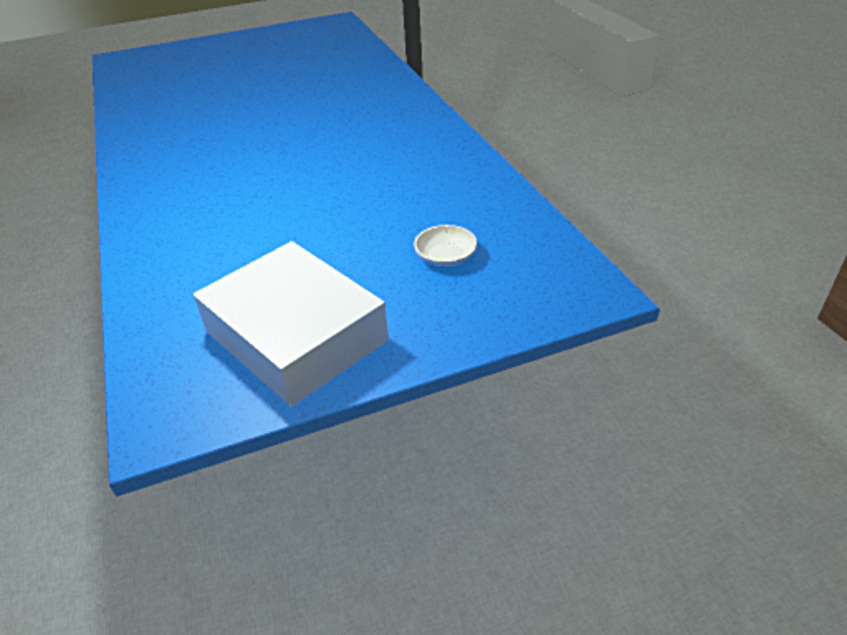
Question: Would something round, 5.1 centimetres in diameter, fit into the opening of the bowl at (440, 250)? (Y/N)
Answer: Y

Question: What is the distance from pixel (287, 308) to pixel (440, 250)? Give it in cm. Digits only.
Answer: 33.7

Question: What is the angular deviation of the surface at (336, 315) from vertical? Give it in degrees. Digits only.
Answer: 90

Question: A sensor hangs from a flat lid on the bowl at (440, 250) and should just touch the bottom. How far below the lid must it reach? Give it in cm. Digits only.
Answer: 2.5

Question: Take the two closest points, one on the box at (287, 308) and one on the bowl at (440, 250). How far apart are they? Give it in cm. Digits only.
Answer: 16.3

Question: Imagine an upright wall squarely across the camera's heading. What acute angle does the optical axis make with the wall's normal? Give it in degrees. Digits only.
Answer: 42

